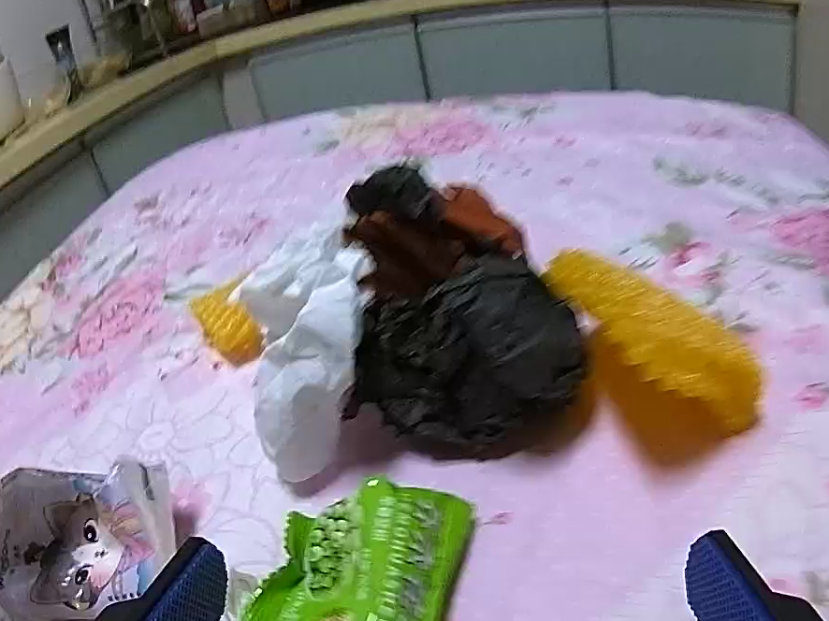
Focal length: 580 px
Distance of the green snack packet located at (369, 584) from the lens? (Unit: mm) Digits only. 134
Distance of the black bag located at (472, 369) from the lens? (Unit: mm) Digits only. 174
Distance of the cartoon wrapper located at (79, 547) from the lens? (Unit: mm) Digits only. 154
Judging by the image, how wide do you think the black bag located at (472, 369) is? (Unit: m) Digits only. 0.072
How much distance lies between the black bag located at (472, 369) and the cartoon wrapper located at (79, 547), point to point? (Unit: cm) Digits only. 14.2
